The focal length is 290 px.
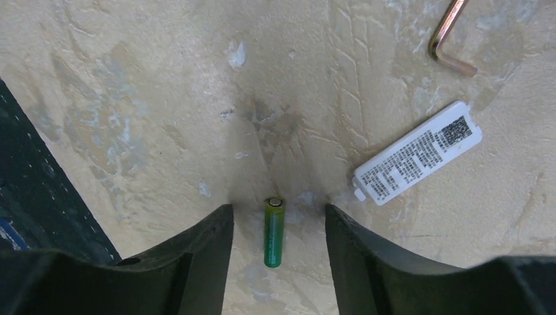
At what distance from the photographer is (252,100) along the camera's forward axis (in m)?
0.126

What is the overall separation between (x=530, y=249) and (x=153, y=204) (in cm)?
21.2

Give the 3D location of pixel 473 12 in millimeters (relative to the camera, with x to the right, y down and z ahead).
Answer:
(71, -56, 106)

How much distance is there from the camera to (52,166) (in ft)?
0.492

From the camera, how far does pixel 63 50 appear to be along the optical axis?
12.0 centimetres

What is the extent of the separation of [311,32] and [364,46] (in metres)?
0.022

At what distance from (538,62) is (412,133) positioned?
5.4 centimetres

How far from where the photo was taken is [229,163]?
14.2 centimetres

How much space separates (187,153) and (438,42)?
119 millimetres

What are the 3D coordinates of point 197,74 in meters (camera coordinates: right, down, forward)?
(-0.037, -0.037, 0.122)

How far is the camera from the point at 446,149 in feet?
0.421

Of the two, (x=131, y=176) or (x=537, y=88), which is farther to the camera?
(x=131, y=176)

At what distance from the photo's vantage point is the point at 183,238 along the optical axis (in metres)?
0.094

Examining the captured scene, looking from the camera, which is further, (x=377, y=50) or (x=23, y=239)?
(x=23, y=239)

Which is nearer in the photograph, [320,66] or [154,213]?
[320,66]

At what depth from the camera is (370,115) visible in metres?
0.127

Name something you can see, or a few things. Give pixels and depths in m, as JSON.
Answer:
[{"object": "white labelled cover plate", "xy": [417, 152], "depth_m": 0.129}, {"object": "bent hex key", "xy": [444, 31], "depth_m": 0.107}]

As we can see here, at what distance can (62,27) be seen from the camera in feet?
0.380
